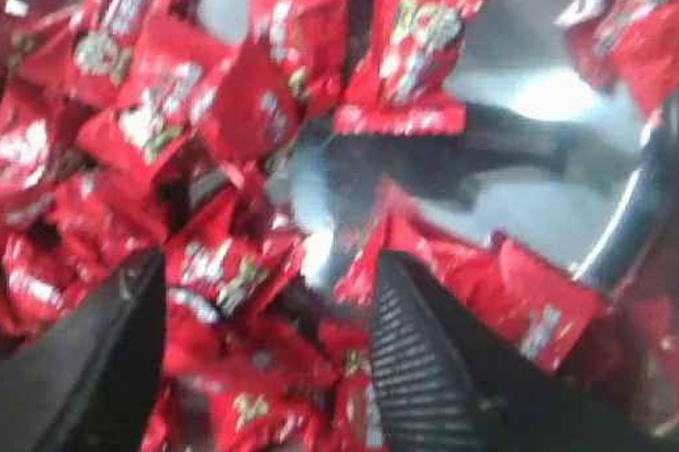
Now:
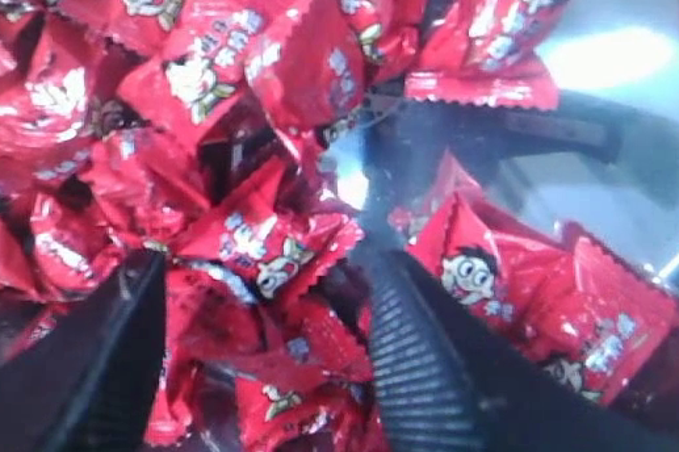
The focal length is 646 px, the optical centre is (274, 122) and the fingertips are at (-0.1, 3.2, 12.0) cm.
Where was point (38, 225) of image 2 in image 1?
[11, 264]
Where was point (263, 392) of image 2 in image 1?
[234, 402]
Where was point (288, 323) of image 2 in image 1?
[250, 338]
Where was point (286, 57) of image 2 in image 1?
[222, 99]
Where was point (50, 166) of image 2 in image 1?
[18, 209]
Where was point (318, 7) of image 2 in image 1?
[248, 57]
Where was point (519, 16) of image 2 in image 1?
[419, 56]
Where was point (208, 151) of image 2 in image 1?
[163, 187]
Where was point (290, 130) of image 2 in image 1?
[234, 163]
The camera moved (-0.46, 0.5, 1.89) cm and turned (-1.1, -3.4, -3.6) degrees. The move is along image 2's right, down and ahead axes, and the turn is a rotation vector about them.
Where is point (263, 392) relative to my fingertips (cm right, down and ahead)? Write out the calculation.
Same point in image 1: (234, 402)
Lens distortion: small
With the camera's turn undone = (234, 402) rotated by (1.1, 3.4, 3.6) degrees = (256, 385)
Shift in x = 256 − 263 = -7 px, too small to triangulate
Estimated depth ≈ 14.8 cm
Right of the camera = (x − centre x) × depth ÷ focal length = (263 − 274) × 14.8 ÷ 646 = -0.3 cm
Down from the camera = (y − centre y) × depth ÷ focal length = (392 − 122) × 14.8 ÷ 646 = 6.2 cm
From the fingertips = (right, down, depth) − fingertips = (-0.3, 6.2, 14.8) − (-0.1, 3.2, 12.0) = (-0.2, 3.0, 2.8) cm
Between the fingers? no
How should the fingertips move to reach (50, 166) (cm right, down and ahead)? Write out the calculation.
Same point in image 1: (18, 209)
Lens distortion: small
With the camera's turn undone = (18, 209) rotated by (1.1, 3.4, 3.6) degrees = (57, 180)
Shift in y = 180 − 166 = 14 px
Pixels from centre = 180 − 122 = 58 px
Depth = (focal length × move down − pixels from centre × move ahead) ÷ shift = (646 × 0.5 − 58 × 1.89) ÷ 14 = (323 − 109.62) ÷ 14 = 213.38 ÷ 14 = 15.2 cm
Right of the camera = (x − centre x) × depth ÷ focal length = (50 − 274) × 15.2 ÷ 646 = -5.3 cm
Down from the camera = (y − centre y) × depth ÷ focal length = (166 − 122) × 15.2 ÷ 646 = 1.0 cm
From the fingertips = (right, down, depth) − fingertips = (-5.3, 1.0, 15.2) − (-0.1, 3.2, 12.0) = (-5.2, -2.2, 3.2) cm
Between the fingers? no
